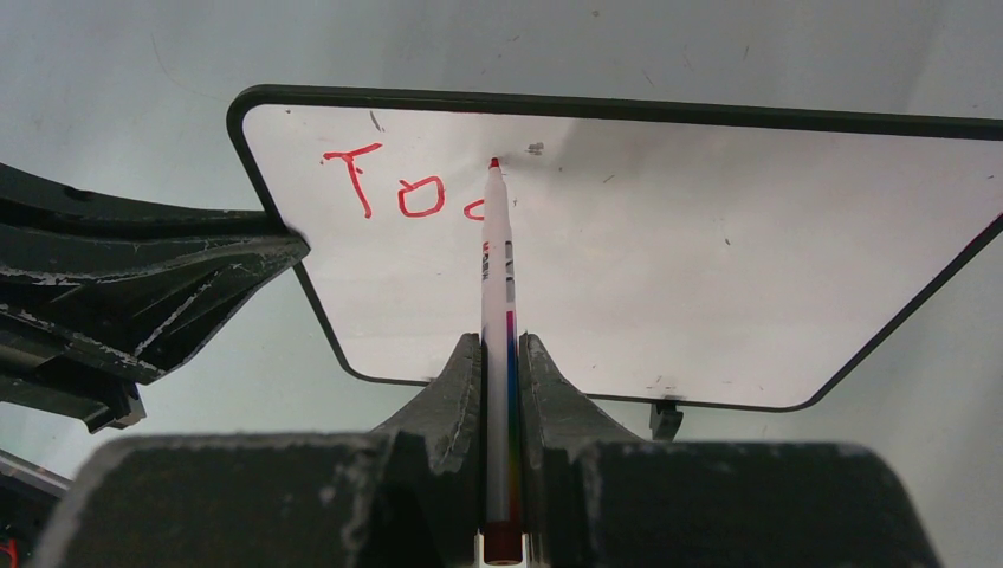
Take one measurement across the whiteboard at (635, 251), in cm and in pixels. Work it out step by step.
Physical span: about 28.6 cm
Endpoints: (301, 234), (956, 269)
Span in pixels = sqrt((956 - 301)^2 + (269 - 234)^2) = 656 px
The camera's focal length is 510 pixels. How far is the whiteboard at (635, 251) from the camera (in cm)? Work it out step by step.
Distance = focal length * physical span / span in pixels = 510 * 28.6 / 656 = 22.2 cm
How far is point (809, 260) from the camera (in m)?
0.22
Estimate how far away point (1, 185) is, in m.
0.16
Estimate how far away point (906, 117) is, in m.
0.17
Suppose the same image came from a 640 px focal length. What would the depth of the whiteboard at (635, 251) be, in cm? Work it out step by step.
Distance = focal length * physical span / span in pixels = 640 * 28.6 / 656 = 27.9 cm
